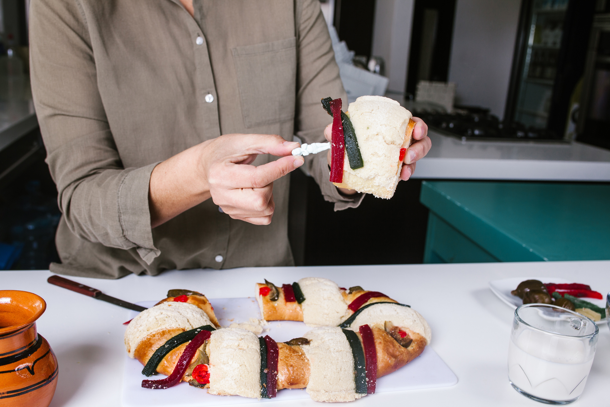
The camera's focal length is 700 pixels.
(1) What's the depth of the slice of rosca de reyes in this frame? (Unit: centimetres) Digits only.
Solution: 81.1
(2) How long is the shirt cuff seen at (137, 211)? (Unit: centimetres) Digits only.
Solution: 11.5
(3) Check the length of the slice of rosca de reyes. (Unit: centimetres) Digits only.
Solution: 11.4
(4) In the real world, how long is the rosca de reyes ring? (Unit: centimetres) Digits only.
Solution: 34.3
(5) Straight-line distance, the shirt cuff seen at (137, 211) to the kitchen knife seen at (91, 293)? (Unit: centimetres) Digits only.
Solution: 12.7
